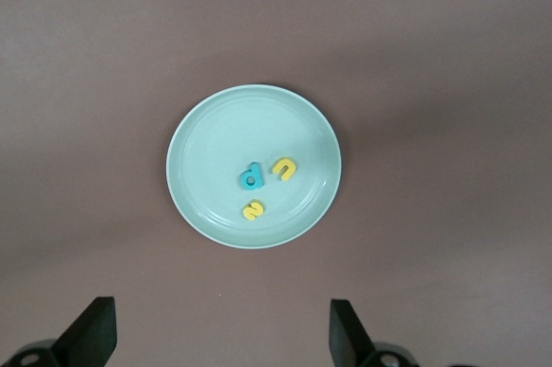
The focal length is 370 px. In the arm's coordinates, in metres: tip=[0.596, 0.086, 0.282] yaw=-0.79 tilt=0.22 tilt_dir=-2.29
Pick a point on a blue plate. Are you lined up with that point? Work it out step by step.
Blue plate: pixel (244, 125)
Spot straight below the gripper: (233, 146)
Error right in the image ~ 0.013 m
Error up in the image ~ 0.023 m
Image right, in the arm's axes = (cos(yaw), sin(yaw)) = (cos(-0.79), sin(-0.79)) = (0.704, -0.710)
Image up, in the arm's axes = (-sin(yaw), cos(yaw)) = (0.710, 0.704)
Move = error right * image right + error up * image up = 0.013 * (0.704, -0.710) + 0.023 * (0.710, 0.704) = (0.025, 0.007) m
New position = tip + move = (0.596, 0.086) + (0.025, 0.007) = (0.621, 0.093) m
Distance to move = sqrt(0.025**2 + 0.007**2) = 0.026 m
Lined up (within 0.02 m)? 0.026 >= 0.02, so no
